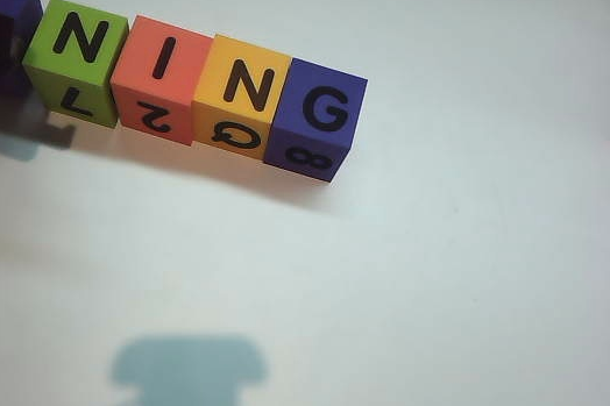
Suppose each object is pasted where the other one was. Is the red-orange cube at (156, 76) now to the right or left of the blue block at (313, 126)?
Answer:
right
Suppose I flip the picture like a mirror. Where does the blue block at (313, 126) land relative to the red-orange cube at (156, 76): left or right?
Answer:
left
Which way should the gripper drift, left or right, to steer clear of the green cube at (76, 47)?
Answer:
right
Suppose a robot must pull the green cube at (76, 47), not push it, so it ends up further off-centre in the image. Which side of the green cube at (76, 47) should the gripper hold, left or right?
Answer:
left
